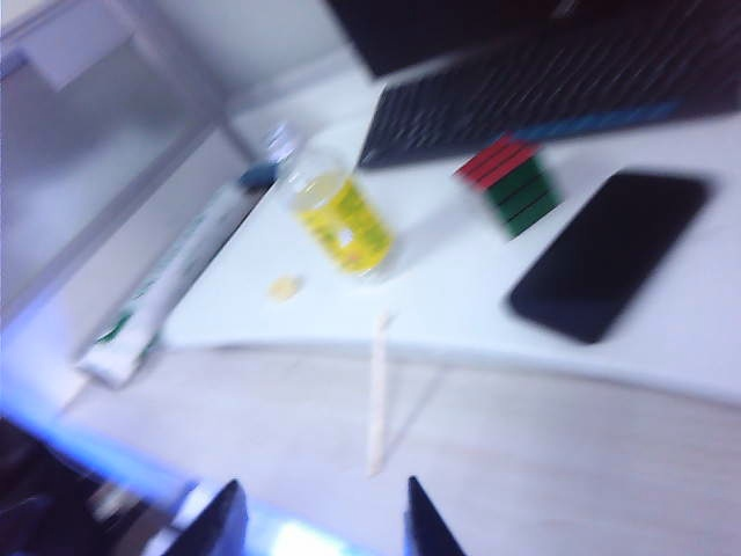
- Figure out whether the cube seen at (x=512, y=187) lies left or right of the hand.
- right
- How far off is the stick seen at (x=379, y=395) from the hand's fingertips?
- 412 millimeters
- The black phone seen at (x=608, y=256), left or right of the fingertips, and how much?
- 167 millimeters to the right
- Still short of the cube seen at (x=512, y=187) after the jaws advance 210 millimeters straight ahead?
- yes
- Check the distance from my fingertips to the plastic bottle seen at (x=338, y=221).
- 388 millimeters
